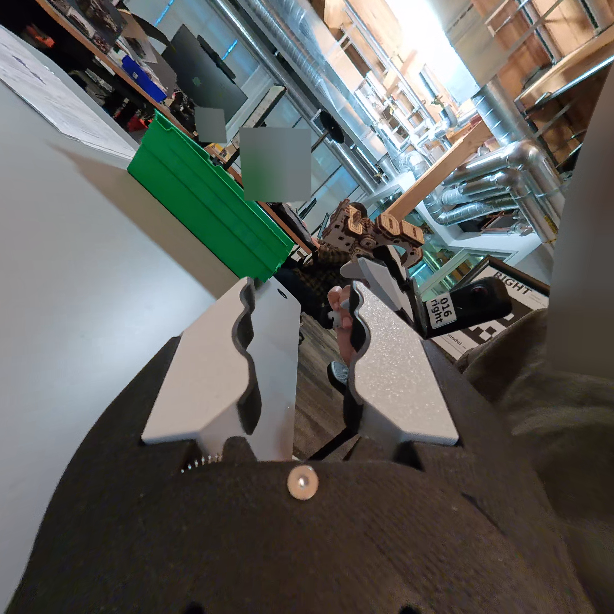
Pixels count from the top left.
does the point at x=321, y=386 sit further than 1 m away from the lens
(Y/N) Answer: Y
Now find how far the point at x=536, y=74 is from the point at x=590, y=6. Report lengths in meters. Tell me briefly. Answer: Looks like 0.56 m.
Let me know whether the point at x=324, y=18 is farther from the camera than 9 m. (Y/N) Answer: N
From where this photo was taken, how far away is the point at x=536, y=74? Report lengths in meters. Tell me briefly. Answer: Roughly 2.38 m from the viewpoint.
